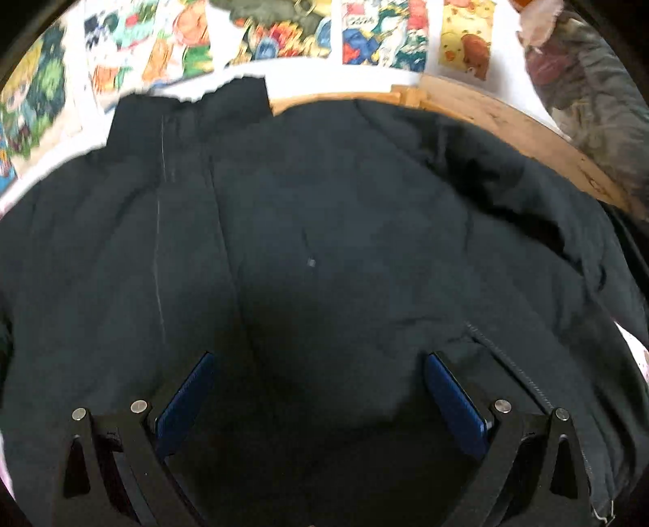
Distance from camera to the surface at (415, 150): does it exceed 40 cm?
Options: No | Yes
No
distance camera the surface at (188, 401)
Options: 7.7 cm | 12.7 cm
7.7 cm
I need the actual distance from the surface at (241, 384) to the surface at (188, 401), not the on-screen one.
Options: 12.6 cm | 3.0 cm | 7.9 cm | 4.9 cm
3.0 cm
